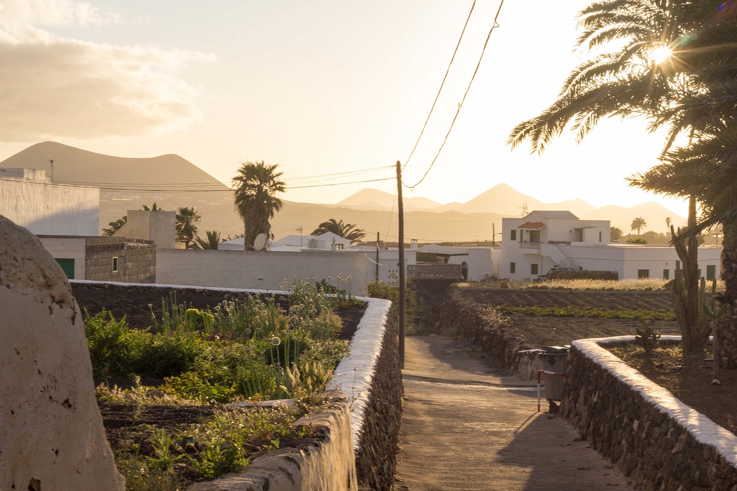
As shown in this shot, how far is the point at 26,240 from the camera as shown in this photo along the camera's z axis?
272cm

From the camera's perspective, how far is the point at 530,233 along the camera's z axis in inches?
2559

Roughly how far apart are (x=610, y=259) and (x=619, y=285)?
14189mm

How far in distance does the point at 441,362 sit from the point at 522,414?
38.8 feet

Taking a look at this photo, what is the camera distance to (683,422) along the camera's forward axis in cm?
710

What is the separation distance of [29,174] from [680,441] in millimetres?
41553

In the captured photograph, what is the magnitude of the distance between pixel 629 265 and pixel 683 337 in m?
43.7

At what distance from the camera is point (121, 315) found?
1356 cm

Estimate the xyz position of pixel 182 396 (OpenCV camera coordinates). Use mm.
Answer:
(-1855, 1508, 6988)

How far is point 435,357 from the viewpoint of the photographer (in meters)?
26.5

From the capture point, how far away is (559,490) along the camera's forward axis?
8.24m

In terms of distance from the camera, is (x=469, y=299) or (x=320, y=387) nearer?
(x=320, y=387)

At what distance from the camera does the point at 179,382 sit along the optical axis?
773 centimetres

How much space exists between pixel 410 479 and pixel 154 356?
355 centimetres

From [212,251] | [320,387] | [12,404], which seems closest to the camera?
[12,404]

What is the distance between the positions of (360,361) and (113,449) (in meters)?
4.86

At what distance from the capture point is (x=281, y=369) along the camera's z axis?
22.6 feet

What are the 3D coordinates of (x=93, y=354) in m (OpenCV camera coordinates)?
(-3.43, 1.36, 8.75)

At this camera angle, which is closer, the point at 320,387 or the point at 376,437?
the point at 320,387

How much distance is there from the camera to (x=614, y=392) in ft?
31.7

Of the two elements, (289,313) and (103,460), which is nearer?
(103,460)

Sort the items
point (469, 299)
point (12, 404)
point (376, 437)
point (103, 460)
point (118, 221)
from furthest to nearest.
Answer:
point (118, 221) > point (469, 299) > point (376, 437) > point (103, 460) > point (12, 404)

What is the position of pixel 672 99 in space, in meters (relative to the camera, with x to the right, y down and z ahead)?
(6.50, -3.12, 15.02)
